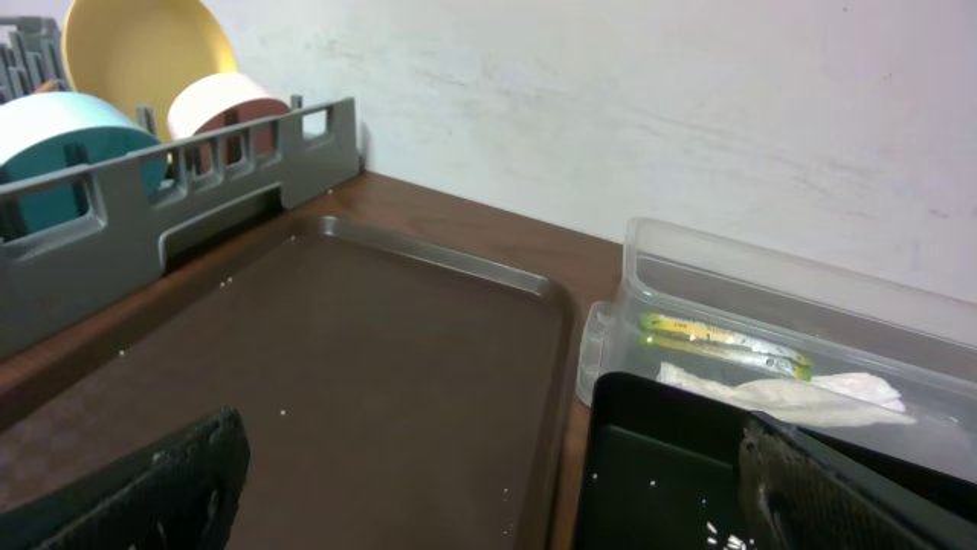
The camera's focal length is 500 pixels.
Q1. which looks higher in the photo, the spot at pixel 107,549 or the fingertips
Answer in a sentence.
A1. The fingertips are higher in the photo.

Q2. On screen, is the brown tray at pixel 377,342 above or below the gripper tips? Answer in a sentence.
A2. In the image, the brown tray at pixel 377,342 is above the gripper tips.

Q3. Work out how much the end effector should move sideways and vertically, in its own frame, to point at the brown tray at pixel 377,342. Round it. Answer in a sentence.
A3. The alignment correction needed for the brown tray at pixel 377,342 in gripper coordinates is 8 cm to the left and 13 cm down.

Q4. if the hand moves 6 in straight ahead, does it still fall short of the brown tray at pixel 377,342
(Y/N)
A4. Y

